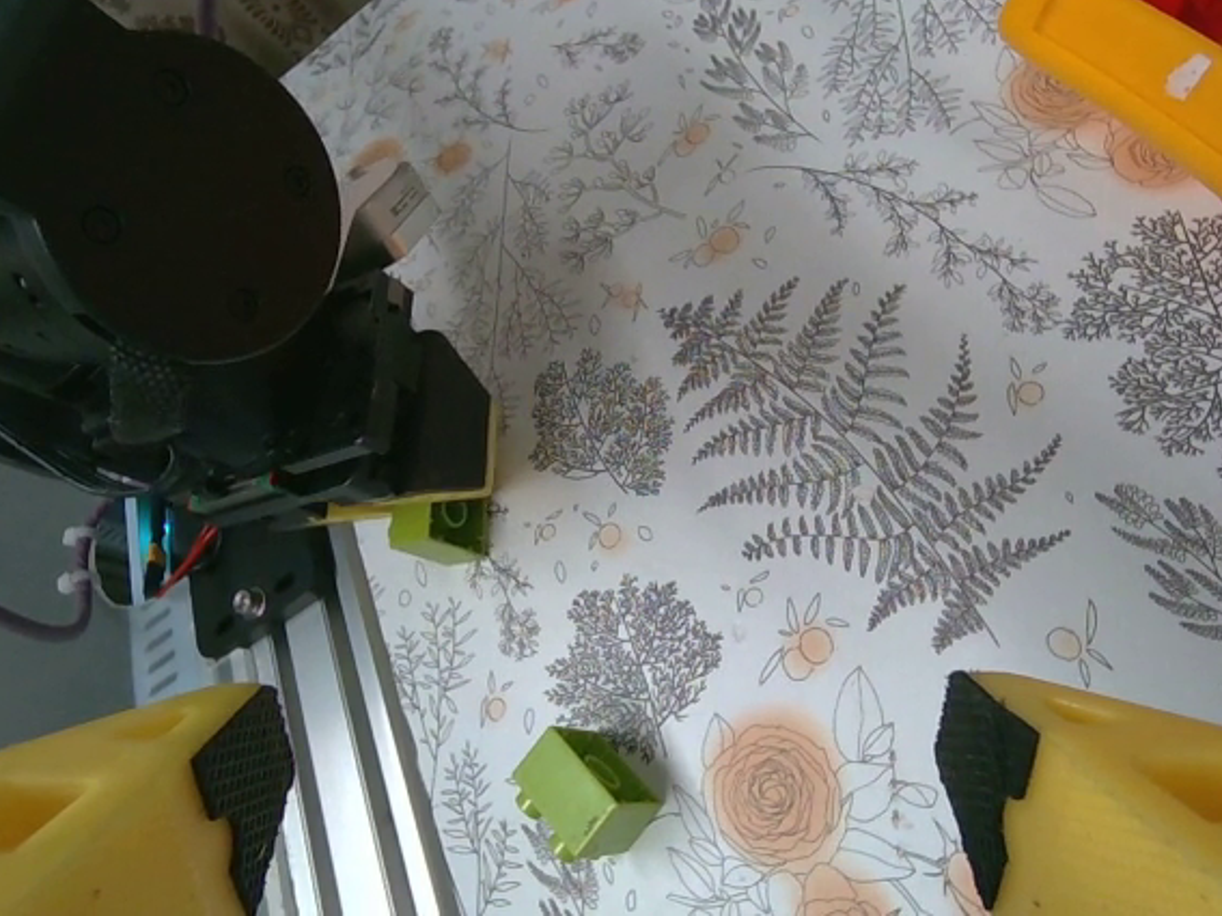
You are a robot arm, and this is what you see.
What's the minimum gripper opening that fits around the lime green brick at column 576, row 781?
4.1 centimetres

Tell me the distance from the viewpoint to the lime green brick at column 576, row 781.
23.8 centimetres

